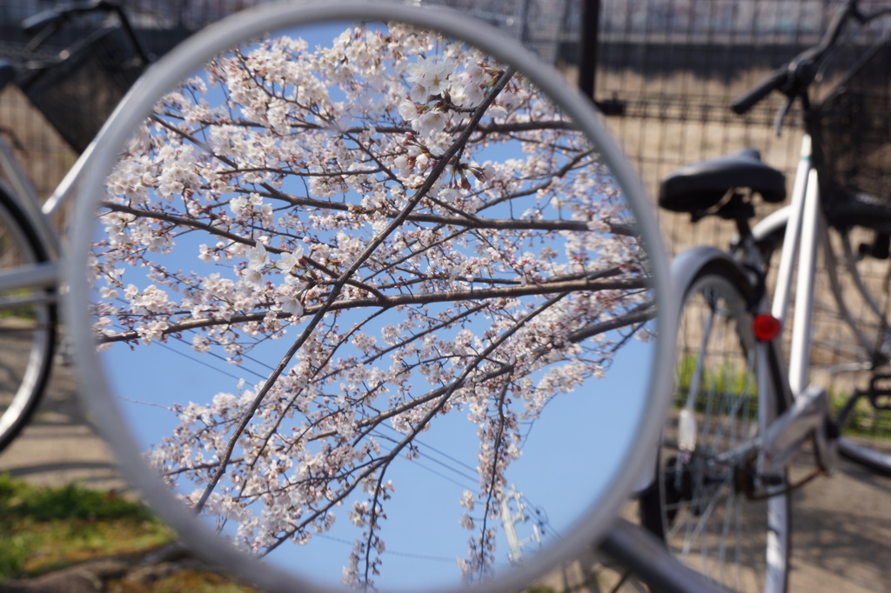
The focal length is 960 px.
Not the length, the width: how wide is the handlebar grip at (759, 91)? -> Just about 0.03 m.
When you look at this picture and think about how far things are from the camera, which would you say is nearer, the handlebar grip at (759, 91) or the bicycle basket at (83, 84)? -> the handlebar grip
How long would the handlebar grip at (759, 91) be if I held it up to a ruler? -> Around 0.13 m, longest side.
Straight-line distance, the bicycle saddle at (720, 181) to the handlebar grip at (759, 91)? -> Approximately 0.31 m.
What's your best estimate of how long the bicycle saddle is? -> It's about 0.22 m long.
